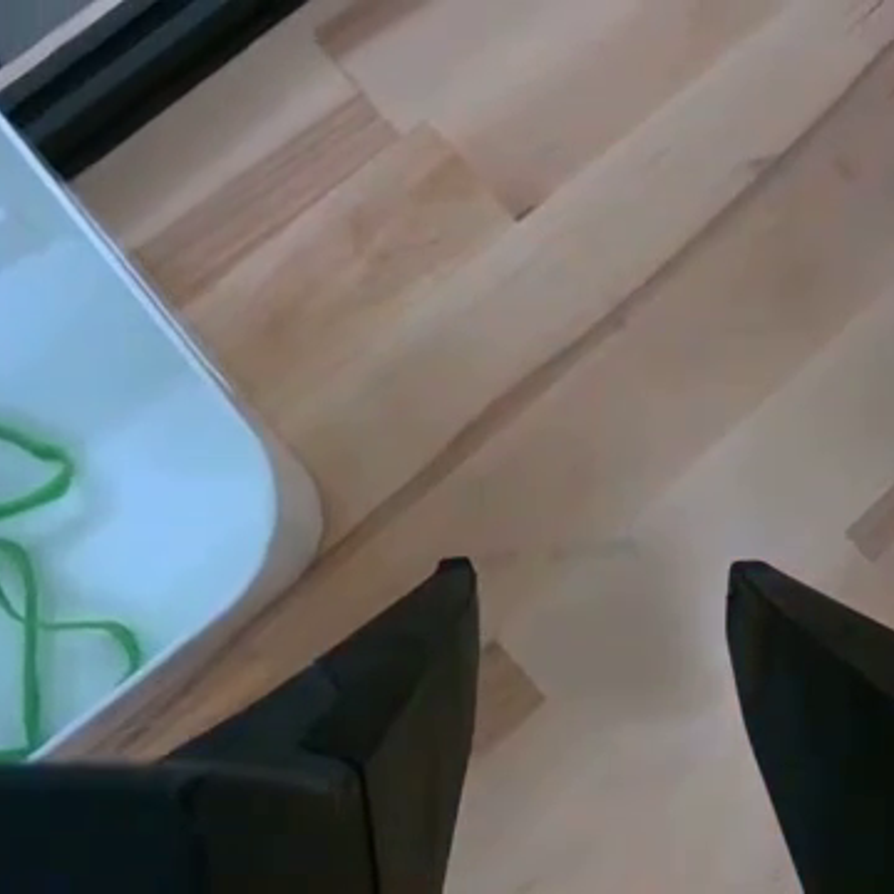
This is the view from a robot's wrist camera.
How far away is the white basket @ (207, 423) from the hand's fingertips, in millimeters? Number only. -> 159
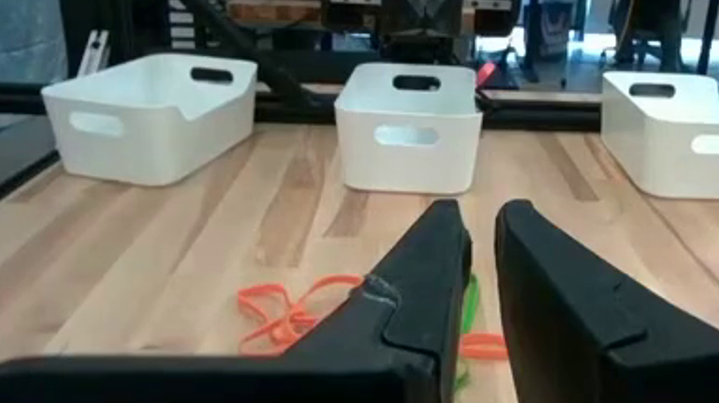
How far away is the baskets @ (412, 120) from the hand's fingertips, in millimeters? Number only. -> 434
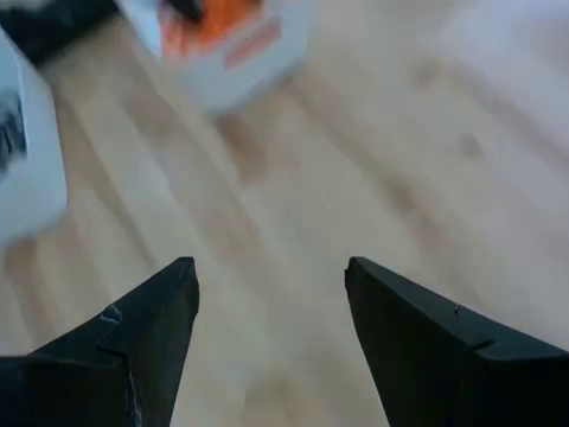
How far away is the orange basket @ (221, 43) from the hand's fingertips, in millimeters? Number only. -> 235
